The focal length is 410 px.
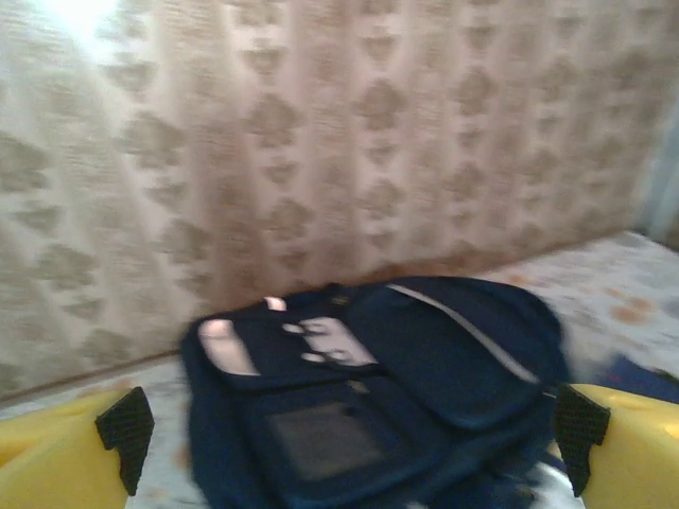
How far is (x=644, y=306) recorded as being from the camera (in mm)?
612

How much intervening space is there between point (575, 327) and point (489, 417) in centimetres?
27.7

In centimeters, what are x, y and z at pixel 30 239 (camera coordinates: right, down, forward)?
(-36.4, -1.9, 47.5)

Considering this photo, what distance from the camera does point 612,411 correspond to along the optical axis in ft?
0.244

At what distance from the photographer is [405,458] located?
1.147 feet

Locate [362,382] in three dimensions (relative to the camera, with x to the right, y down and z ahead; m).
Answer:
(0.020, 0.134, 0.434)

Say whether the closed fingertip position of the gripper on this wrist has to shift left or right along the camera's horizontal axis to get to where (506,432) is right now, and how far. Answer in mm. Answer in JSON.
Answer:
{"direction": "right", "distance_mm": 153}

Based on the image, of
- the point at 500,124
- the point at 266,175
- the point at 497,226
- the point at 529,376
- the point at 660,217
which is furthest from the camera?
the point at 660,217

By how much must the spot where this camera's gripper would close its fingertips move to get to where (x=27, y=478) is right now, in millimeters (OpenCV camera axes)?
(-48, -1, -33)

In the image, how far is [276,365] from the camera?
424 mm

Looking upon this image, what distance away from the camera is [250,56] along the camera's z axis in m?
0.459

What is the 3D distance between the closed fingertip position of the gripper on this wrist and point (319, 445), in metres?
0.282

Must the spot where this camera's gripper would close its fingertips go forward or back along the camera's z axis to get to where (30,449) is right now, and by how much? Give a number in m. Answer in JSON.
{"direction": "back", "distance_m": 0.027}

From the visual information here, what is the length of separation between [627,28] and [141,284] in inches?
30.86

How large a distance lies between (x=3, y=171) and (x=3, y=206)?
41 millimetres

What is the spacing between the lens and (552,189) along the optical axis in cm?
71.3

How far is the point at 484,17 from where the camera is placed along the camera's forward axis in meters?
0.523

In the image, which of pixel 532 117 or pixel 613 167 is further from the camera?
pixel 613 167

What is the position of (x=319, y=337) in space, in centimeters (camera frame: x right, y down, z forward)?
(-2.8, 10.1, 50.6)

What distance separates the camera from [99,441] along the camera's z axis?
7.7cm

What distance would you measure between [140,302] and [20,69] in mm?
297

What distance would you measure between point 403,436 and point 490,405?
9.9cm

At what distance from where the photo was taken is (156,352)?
0.609 meters

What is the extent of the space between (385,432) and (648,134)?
0.721 metres

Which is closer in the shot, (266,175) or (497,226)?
(266,175)

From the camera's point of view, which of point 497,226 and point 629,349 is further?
point 497,226

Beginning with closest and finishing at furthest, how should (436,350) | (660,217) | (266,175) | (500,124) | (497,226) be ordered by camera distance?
(436,350) → (266,175) → (500,124) → (497,226) → (660,217)
